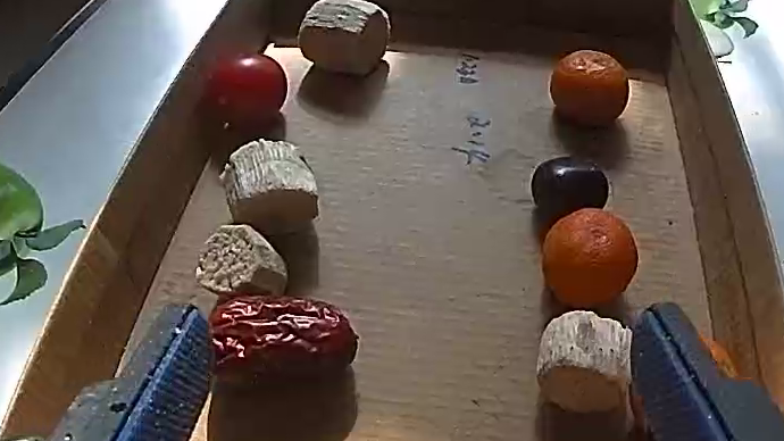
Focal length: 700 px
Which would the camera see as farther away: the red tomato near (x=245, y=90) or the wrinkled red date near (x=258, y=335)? the red tomato
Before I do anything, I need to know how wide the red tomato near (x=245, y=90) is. 32 millimeters
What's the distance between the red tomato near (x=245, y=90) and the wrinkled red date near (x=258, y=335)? 114 millimeters
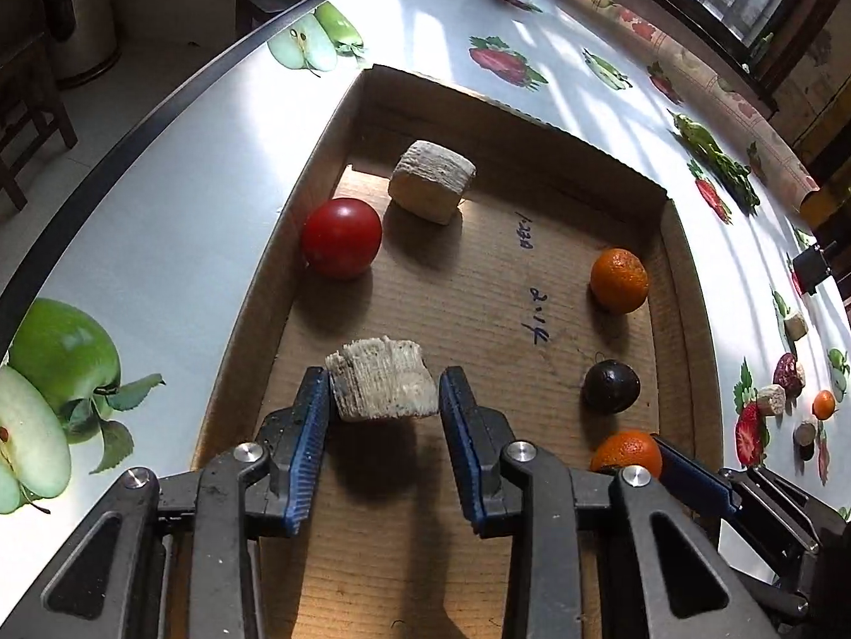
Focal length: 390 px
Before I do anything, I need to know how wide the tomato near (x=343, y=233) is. 29 millimeters
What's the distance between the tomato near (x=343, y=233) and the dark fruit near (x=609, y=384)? 123 millimeters
